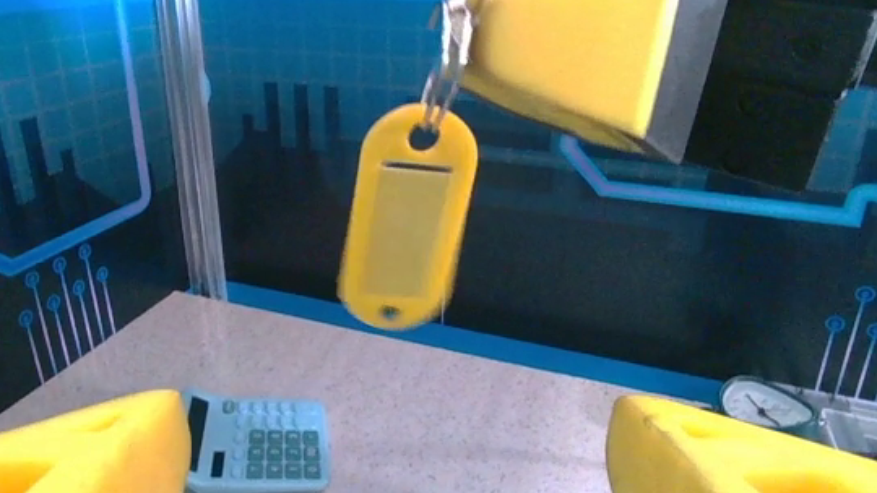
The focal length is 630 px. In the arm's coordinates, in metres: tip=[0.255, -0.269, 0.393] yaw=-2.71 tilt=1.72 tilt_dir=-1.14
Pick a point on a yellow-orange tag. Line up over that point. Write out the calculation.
Yellow-orange tag: pixel (413, 190)
Spot straight below the gripper: below the image
Offset right in the image ≈ 0.003 m
Offset up in the image ≈ 0.046 m
Image right, in the arm's axes = (cos(yaw), sin(yaw)) = (cos(-2.71), sin(-2.71)) = (-0.908, -0.418)
Image up, in the arm's axes = (-sin(yaw), cos(yaw)) = (0.418, -0.908)
Move = offset right × image right + offset up × image up = 0.003 × (-0.908, -0.418) + 0.046 × (0.418, -0.908) = (0.017, -0.043) m
Target = tip + move = (0.255, -0.269) + (0.017, -0.043) = (0.272, -0.312) m
Length of the move = √(0.017² + (-0.043)²) = 0.046 m
Lined up to begin with (within 0.02 m)? 0.046 ≥ 0.02, so no
